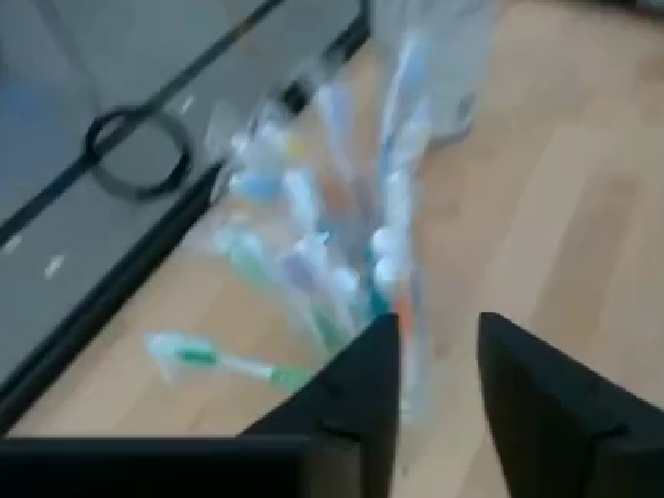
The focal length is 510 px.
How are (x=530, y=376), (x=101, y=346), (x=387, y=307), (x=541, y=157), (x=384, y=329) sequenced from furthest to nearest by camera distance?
(x=541, y=157) > (x=101, y=346) > (x=387, y=307) > (x=384, y=329) > (x=530, y=376)

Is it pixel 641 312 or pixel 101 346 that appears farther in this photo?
pixel 101 346

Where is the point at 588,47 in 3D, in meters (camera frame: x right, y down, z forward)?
(0.301, -0.237, 0.561)

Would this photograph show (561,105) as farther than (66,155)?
No

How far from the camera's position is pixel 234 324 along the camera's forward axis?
0.417 metres

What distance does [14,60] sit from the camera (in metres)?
2.131

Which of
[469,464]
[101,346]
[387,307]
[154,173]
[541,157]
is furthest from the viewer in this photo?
[154,173]

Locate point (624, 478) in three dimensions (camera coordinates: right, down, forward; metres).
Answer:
(0.030, 0.024, 0.049)

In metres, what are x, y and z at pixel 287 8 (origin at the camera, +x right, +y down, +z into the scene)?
(-0.186, -1.026, 2.176)

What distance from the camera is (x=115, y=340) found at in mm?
422

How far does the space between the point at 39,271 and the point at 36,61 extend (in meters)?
1.031

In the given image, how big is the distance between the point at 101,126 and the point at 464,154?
169.9 cm

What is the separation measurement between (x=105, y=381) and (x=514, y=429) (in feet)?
1.261

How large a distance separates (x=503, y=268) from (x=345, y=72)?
30.0 cm

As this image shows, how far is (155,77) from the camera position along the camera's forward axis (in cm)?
198.8

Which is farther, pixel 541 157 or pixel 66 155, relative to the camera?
pixel 66 155

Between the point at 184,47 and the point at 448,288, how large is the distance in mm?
1983

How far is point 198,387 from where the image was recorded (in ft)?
1.283

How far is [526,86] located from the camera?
535 millimetres

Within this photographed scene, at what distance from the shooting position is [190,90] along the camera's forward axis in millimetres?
1938

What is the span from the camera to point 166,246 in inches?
18.02

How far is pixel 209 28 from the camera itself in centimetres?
213.7

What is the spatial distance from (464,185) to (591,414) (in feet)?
1.394
